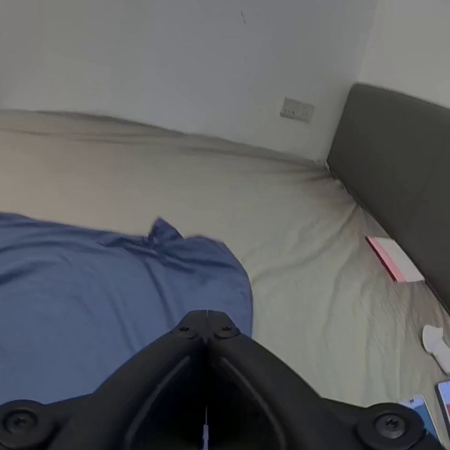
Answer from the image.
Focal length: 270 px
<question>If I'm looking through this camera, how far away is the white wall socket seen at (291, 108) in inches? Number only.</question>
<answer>52.6</answer>
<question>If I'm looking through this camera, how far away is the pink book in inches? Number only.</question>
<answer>26.8</answer>
